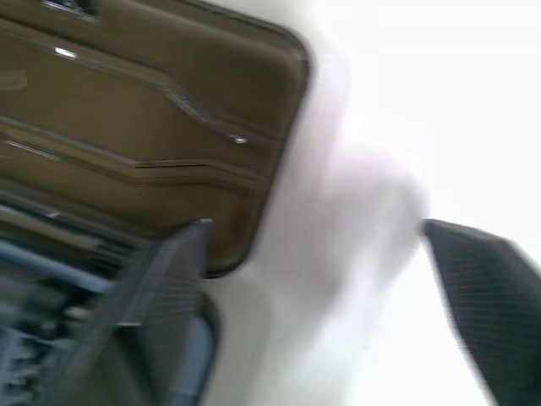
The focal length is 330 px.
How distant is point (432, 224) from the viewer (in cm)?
9.3

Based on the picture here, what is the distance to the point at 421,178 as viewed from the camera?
0.367ft

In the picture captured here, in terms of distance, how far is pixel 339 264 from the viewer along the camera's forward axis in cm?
11.2

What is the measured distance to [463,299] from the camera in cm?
7.9

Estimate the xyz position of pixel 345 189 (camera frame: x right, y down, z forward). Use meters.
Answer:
(0.027, -0.005, 0.113)

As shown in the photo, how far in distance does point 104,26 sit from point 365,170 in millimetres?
99

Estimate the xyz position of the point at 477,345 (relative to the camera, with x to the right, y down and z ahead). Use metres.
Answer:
(0.048, 0.032, 0.074)

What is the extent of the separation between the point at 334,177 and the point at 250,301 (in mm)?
50

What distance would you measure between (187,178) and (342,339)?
7.5 cm

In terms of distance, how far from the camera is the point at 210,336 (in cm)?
10.3

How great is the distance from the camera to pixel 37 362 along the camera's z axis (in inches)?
3.64

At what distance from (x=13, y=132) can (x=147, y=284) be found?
0.086m

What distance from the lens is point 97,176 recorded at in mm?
108

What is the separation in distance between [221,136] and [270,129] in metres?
0.016

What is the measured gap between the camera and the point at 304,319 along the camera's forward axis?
112 millimetres

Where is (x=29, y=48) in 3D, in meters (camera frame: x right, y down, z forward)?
(-0.079, -0.051, 0.109)

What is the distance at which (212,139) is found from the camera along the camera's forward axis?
0.105 metres
